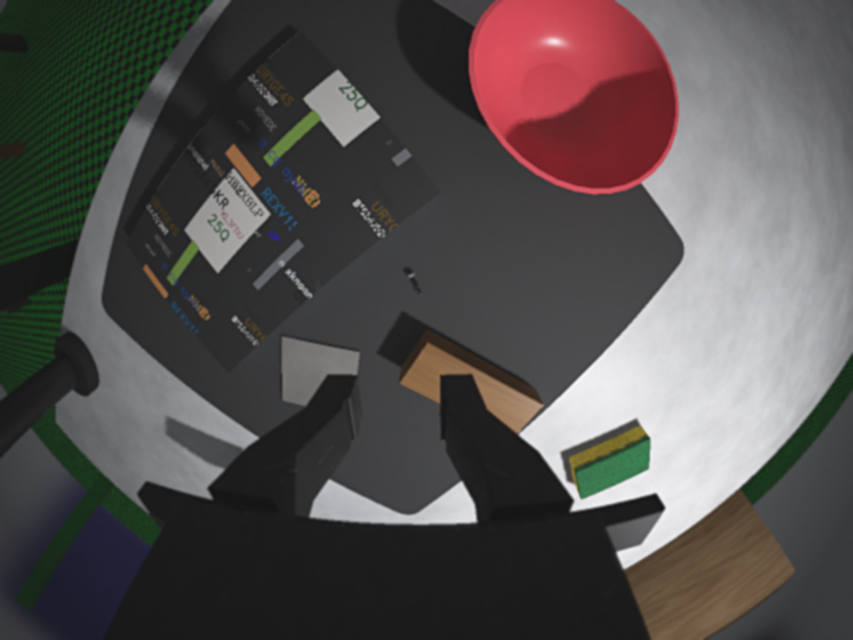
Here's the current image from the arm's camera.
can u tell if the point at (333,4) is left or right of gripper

Left!

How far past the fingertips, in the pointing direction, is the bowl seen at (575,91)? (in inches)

Around 5.4 in to go.

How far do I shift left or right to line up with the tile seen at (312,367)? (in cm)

That's 8.7 cm to the left.

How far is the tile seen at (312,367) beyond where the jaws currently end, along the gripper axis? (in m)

Something like 0.144 m.

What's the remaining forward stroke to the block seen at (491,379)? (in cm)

About 12.2 cm, forward only.

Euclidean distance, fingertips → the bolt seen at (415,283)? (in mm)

roughly 141 mm

